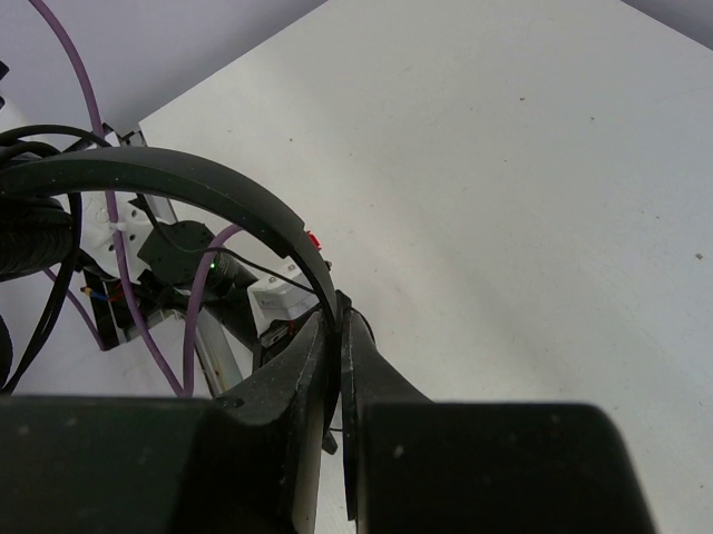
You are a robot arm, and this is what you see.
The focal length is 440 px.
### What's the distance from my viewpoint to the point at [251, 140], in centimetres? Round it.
68 cm

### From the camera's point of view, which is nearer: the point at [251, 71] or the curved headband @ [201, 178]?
The curved headband @ [201, 178]

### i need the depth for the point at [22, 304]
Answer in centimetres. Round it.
66 cm

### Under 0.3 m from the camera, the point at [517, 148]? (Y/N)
N

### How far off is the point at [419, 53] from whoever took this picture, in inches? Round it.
26 in

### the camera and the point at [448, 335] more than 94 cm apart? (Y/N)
N

